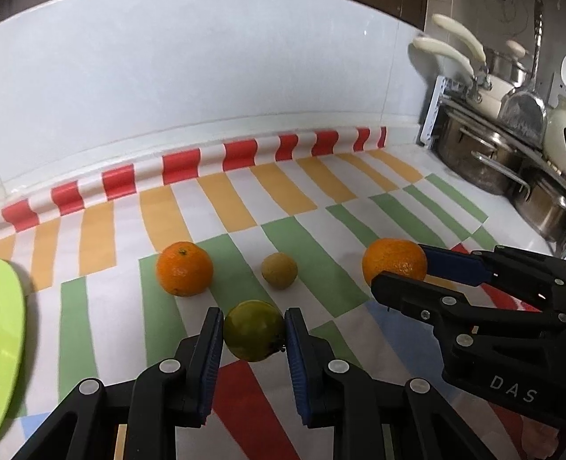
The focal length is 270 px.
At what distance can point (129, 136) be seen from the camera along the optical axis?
26.0 cm

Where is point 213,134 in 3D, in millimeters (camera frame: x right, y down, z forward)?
(-83, -119, 314)

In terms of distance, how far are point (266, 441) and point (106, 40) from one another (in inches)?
14.11

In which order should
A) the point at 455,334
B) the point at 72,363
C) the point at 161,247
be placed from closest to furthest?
the point at 455,334 < the point at 72,363 < the point at 161,247

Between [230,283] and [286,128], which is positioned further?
[286,128]

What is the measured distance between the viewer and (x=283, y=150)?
0.359m

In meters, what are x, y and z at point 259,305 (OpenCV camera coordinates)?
(-0.010, 0.033, 0.116)

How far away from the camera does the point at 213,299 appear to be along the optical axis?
0.634ft

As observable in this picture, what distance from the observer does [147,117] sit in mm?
260

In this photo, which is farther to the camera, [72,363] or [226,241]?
[226,241]

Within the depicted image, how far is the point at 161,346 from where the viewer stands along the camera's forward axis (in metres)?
0.157

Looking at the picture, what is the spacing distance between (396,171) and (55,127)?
45.6cm

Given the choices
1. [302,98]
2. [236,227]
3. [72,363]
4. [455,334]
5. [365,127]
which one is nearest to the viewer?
[455,334]

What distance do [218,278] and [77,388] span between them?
0.157 meters

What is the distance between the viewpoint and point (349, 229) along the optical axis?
10.82 inches

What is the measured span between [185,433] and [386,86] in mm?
529

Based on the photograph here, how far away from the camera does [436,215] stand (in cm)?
32.0

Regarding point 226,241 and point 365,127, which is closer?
point 226,241

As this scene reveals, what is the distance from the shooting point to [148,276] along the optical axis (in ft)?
0.654

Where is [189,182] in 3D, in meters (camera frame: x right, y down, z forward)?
(-0.110, -0.058, 0.307)

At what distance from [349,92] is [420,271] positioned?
33.7 centimetres

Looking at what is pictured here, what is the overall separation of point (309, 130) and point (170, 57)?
0.212 metres

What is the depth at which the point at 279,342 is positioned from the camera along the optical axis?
11.0cm
